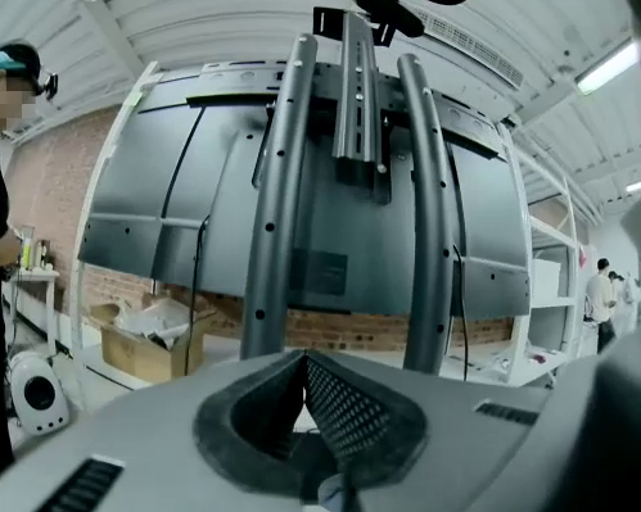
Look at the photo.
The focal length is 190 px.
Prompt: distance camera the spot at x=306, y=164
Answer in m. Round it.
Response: 0.31 m

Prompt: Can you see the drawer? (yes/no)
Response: no

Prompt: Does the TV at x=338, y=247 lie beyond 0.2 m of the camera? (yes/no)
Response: yes

